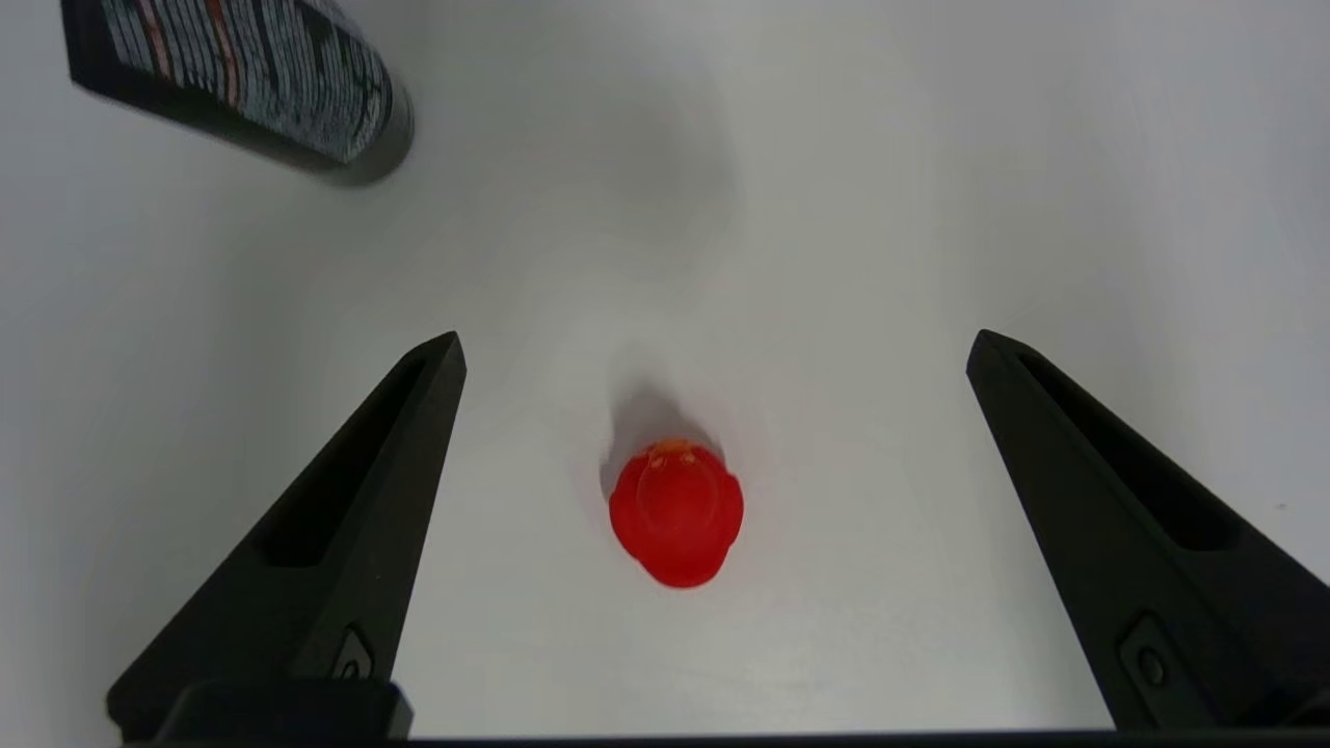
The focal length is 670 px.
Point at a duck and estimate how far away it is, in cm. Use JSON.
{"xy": [675, 512], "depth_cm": 21.3}
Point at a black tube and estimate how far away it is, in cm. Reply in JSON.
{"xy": [240, 83], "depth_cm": 14.3}
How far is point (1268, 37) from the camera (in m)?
0.27
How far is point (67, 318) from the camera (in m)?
0.24
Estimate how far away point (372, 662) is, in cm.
7.9
